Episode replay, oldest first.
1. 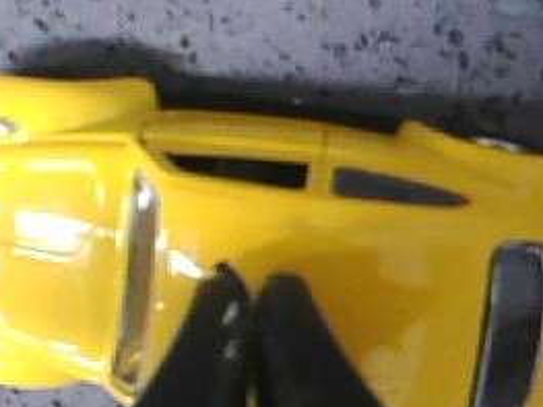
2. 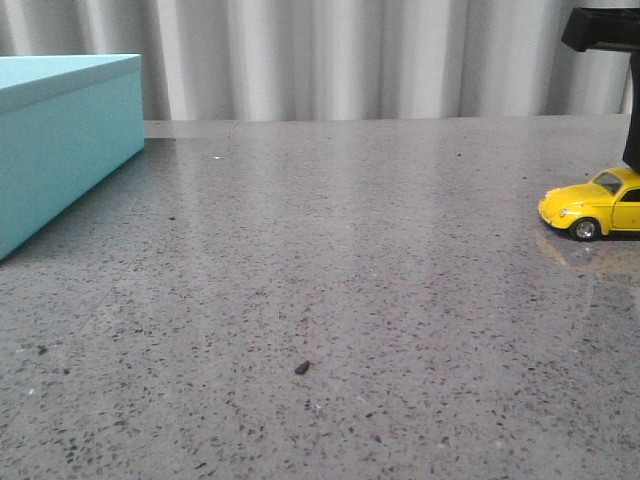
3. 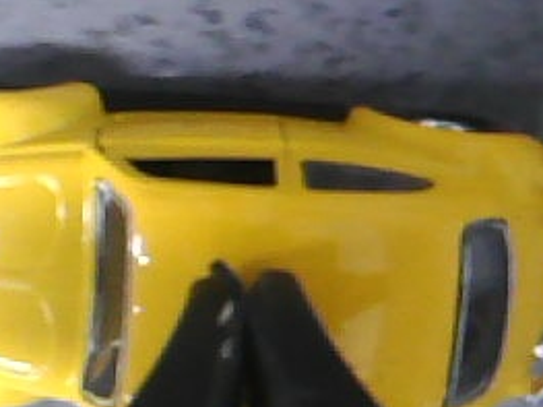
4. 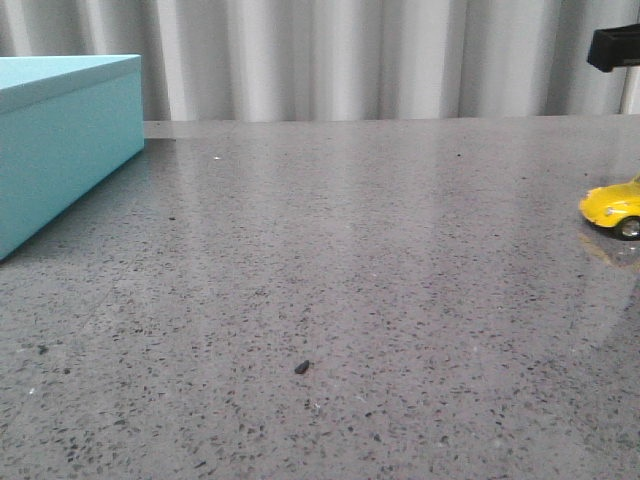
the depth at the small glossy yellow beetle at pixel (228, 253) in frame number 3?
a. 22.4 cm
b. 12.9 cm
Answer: b
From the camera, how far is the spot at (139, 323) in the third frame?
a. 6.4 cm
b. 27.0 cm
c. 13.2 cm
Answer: c
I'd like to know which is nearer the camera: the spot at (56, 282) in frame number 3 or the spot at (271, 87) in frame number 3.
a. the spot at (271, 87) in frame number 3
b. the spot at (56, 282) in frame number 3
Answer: b
